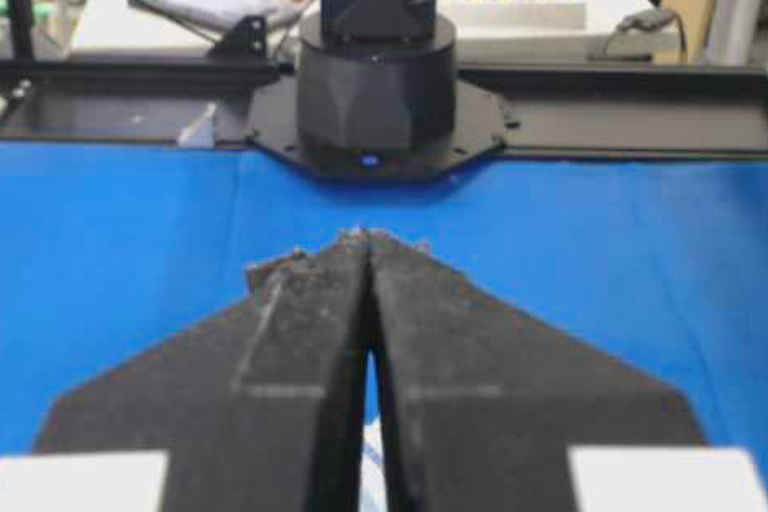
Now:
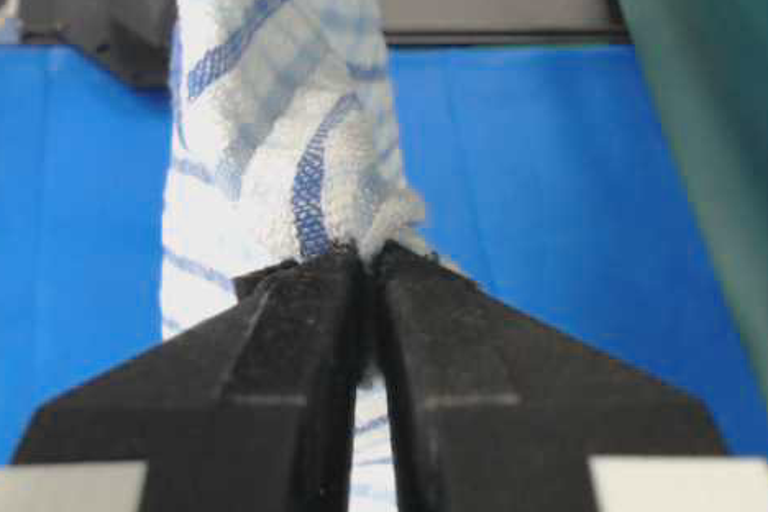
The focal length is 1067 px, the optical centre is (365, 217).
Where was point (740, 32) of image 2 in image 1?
out of view
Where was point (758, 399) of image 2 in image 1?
out of view
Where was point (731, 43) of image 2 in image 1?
out of view
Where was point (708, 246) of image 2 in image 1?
out of view
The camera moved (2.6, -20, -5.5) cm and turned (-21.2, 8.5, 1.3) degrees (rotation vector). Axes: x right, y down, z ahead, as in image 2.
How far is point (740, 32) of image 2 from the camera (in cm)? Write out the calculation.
Same point in image 1: out of view, so can't triangulate
Depth by eye ≈ 62.8 cm
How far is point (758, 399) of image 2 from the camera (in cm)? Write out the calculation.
Same point in image 1: out of view, so can't triangulate
Depth by eye ≈ 61.5 cm
